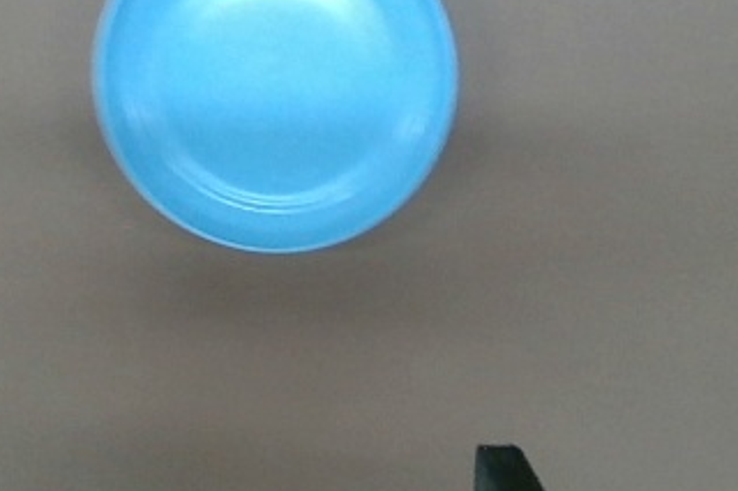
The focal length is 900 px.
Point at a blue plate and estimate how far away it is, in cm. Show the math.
Position in the image: (275, 61)
Edges: (93, 74), (455, 74)
Span in the image = 455 - 93 = 362 px
Physical span ~ 20.0 cm
Distance from the camera = focal length * physical span / span in the image = 900 * 20.0 / 362 = 49.7 cm
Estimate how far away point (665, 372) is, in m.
0.534
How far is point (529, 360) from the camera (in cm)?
53.8
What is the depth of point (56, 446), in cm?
56.7
